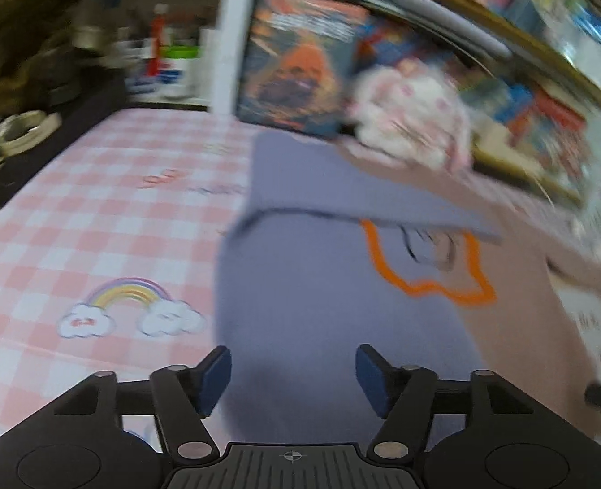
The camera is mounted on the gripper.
Which one is closer up, point x=381, y=124 or point x=71, y=220? -> Point x=71, y=220.
Find the distance between point x=381, y=124 and point x=101, y=197. -> ~42.3 centimetres.
Tell me which of point x=101, y=197 and point x=427, y=12 is more distant from the lens. -> Point x=427, y=12.
What is the depth value of point x=23, y=252? -> ~21.7 centimetres.
Taking depth into account, what's the distance between point x=71, y=220 and point x=23, y=252? -> ~5.9 centimetres.
From this vantage point, how far off is point x=492, y=363? -> ~22.2 centimetres.
